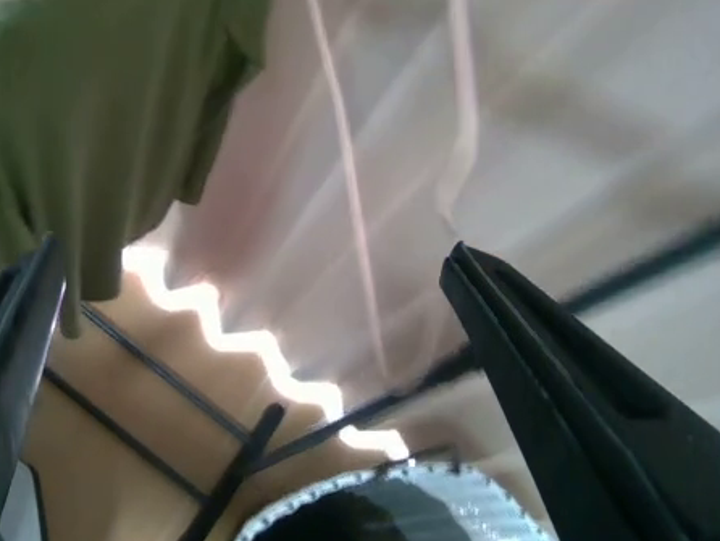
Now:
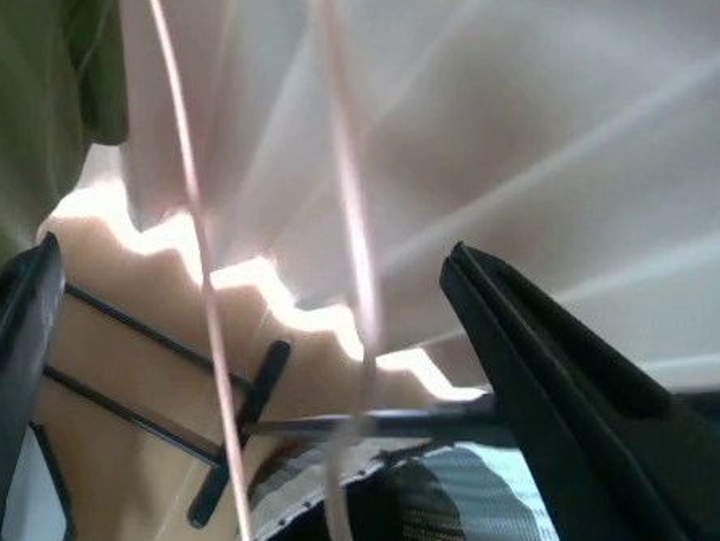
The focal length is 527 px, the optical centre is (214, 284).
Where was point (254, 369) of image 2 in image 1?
[251, 423]
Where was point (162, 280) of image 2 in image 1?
[181, 336]
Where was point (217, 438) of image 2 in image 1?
[210, 481]
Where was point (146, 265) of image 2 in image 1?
[170, 318]
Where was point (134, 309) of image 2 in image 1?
[154, 353]
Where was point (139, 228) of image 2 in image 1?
[170, 286]
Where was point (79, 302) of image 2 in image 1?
[108, 339]
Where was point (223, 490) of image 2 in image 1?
[211, 528]
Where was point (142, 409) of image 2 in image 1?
[147, 443]
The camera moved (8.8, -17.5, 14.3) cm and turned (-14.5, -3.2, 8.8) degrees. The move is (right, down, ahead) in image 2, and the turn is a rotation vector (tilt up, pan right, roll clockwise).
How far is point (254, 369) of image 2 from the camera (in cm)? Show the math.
Same point in image 1: (251, 423)
Lens distortion: small
With the camera's turn undone = (251, 423) rotated by (14.5, 3.2, -8.8) degrees = (289, 278)
Parallax in y = 278 - 369 = -91 px
Pixels from centre = 278 - 284 = -6 px
Depth = (focal length * move down - pixels from centre * move ahead) / parallax = (527 * (-17.5) - (-6) * 14.3) / (-91) = (-9222.5 - (-85.8)) / (-91) = -9136.7 / (-91) = 100.4 cm
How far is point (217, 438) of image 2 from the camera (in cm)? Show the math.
Same point in image 1: (210, 481)
Lens distortion: small
With the camera's turn undone = (210, 481) rotated by (14.5, 3.2, -8.8) degrees = (258, 336)
Parallax in y = 336 - 438 = -102 px
Pixels from centre = 336 - 284 = 52 px
Depth = (focal length * move down - pixels from centre * move ahead) / parallax = (527 * (-17.5) - 52 * 14.3) / (-102) = (-9222.5 - 743.6) / (-102) = -9966.1 / (-102) = 97.7 cm
